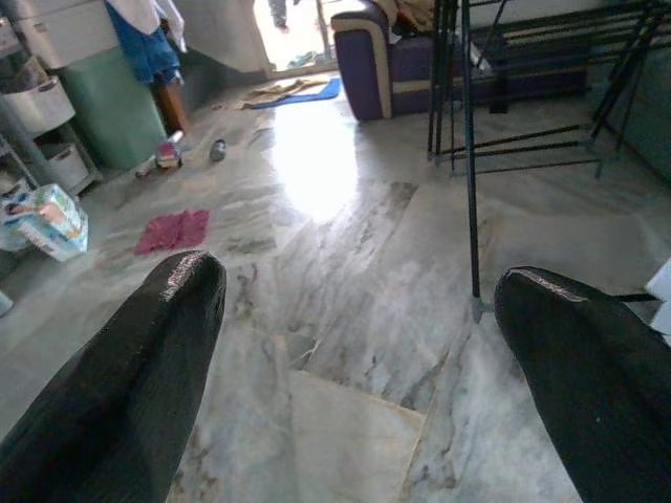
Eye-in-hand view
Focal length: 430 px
Operator: Is the surface at 64,230 less than 30 inches from the camera? Format: JSON
Robot: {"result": false}
Operator: How far back from the lens is the surface at 274,328? Use inches. Format: JSON
Robot: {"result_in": 44.3}
Operator: Tell me how far it is between the surface at 380,260 and the surface at 279,349. Use inches. Format: JSON
Robot: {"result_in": 15.7}
Operator: how far away is the surface at 380,260 from the camera in this shot
Use inches. Format: JSON
Robot: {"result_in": 49.6}
Operator: Has the surface at 290,461 got more than 10 inches of space between it and the camera? Format: JSON
Robot: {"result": true}
Operator: I want to know how far the surface at 279,349 is from the camera. Use inches. Format: JSON
Robot: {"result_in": 41.9}
Operator: What depth would a depth sensor at the camera report for the surface at 428,314? Use inches. Format: JSON
Robot: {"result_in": 42.0}
Operator: How much distance separates the camera from the surface at 385,361? Use inches. Format: JSON
Robot: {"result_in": 38.8}
